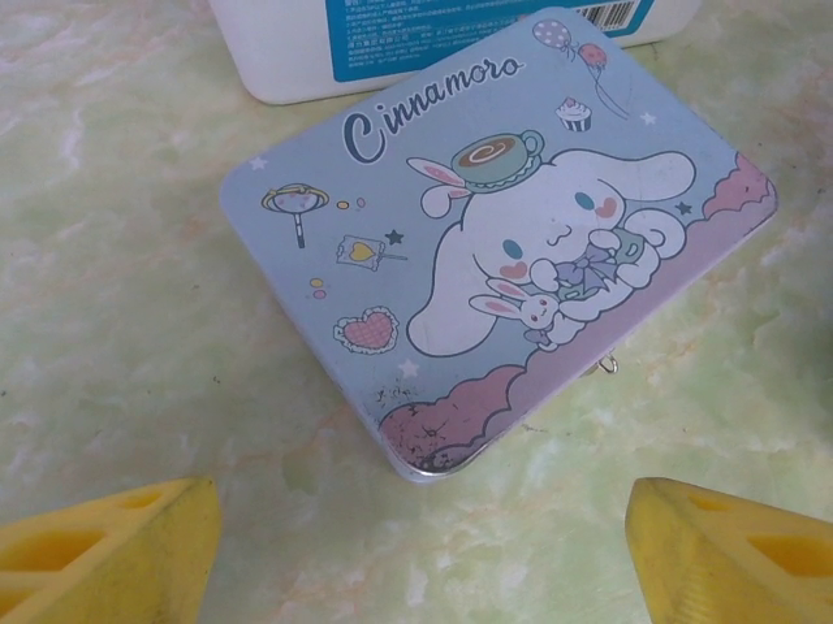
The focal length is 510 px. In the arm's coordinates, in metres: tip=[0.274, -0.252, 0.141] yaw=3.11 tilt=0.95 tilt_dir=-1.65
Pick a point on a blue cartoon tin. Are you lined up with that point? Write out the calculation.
Blue cartoon tin: pixel (495, 233)
Spot straight below the gripper: (401, 514)
Gap right in the picture ≈ 0.027 m
Gap up in the picture ≈ 0.087 m
Picture right, in the arm's axes = (cos(yaw), sin(yaw)) = (cos(3.11), sin(3.11)) = (-1.000, 0.032)
Picture up, in the arm's axes = (-sin(yaw), cos(yaw)) = (-0.032, -1.000)
Move = gap right · picture right + gap up · picture up = 0.027 · (-1.000, 0.032) + 0.087 · (-0.032, -1.000) = (-0.030, -0.086) m
Goal = tip + move = (0.274, -0.252) + (-0.030, -0.086) = (0.244, -0.338) m
Distance to move = √((-0.030)² + (-0.086)²) = 0.091 m
Lined up (within 0.02 m)? 0.091 ≥ 0.02, so no
